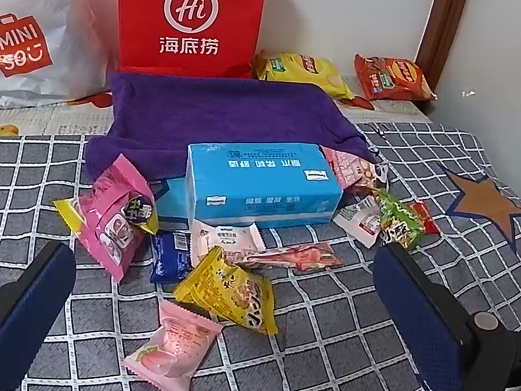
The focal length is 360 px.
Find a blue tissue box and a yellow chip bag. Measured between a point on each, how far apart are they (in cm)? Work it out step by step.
Blue tissue box: at (236, 184), depth: about 34.7 cm
Yellow chip bag: at (239, 296), depth: about 26.1 cm
Gap in the image plane: about 8.0 cm
Depth gap = 34.7 - 26.1 = 8.6 cm
Total distance = sqrt(gap in the image plane^2 + depth gap^2) = sqrt(8.0^2 + 8.6^2) = 11.7 cm
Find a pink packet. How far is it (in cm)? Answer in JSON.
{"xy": [174, 351], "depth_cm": 23.5}
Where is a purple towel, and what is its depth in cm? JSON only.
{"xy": [162, 113], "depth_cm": 53.0}
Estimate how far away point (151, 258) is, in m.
0.322
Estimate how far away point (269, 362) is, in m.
0.250
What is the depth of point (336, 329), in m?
0.276
